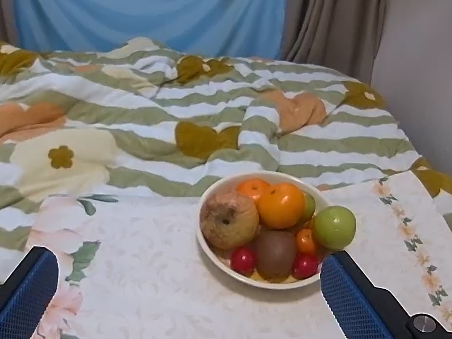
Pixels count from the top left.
Width across the orange at pixel (282, 204), please.
5.8 cm
How far is the orange at pixel (282, 204) from the green apple at pixel (334, 227)?
7.1 cm
What is the distance between the camera and the orange at pixel (282, 204)?
38.1 cm
